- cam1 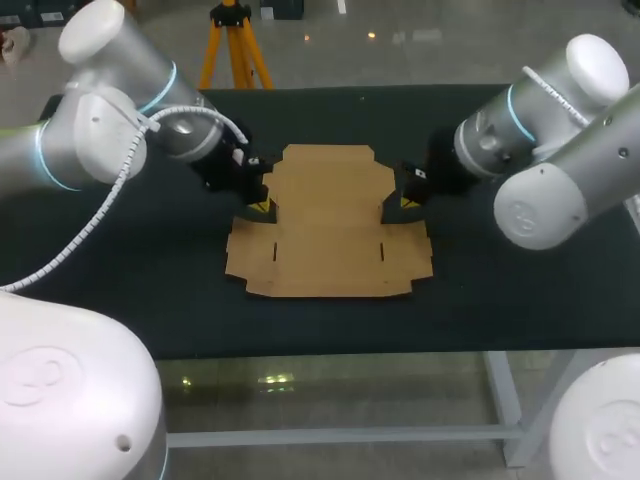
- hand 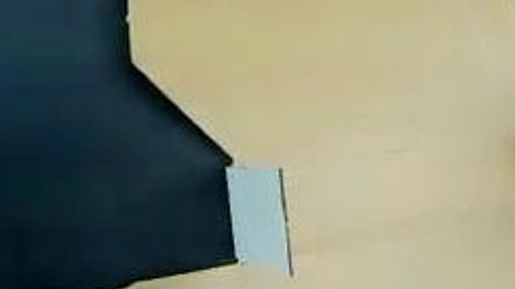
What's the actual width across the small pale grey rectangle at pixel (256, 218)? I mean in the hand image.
about 21 millimeters
